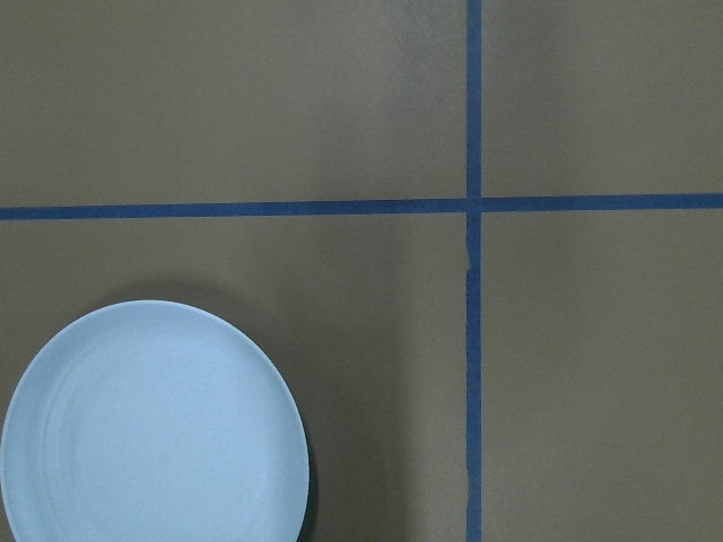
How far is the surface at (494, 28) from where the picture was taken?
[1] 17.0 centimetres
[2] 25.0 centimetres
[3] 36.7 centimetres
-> [3]
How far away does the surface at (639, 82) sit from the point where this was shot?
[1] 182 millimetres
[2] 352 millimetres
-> [2]
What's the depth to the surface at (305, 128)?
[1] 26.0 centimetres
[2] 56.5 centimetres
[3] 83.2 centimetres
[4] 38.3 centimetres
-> [4]
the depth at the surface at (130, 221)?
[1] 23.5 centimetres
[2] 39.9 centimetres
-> [2]
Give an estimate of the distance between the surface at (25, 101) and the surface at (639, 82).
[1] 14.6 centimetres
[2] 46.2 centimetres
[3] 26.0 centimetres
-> [2]
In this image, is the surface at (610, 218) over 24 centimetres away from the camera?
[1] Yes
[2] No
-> [1]
